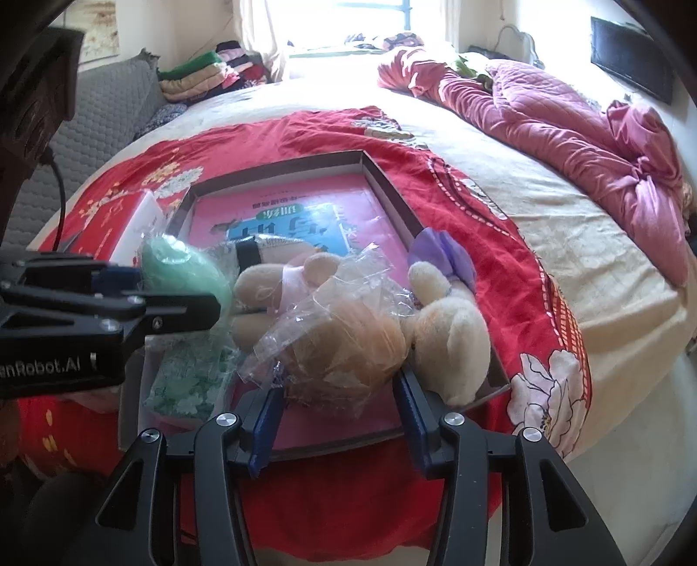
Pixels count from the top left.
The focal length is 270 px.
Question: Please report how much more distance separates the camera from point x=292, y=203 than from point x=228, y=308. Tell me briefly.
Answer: That's about 144 millimetres.

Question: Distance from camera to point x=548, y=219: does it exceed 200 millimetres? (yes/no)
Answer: Yes

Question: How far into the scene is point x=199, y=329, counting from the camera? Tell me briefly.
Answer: Its depth is about 110 millimetres.

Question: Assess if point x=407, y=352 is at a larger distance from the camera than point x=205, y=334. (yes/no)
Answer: No

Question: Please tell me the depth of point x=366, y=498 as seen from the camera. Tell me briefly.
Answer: It's about 116 millimetres away.

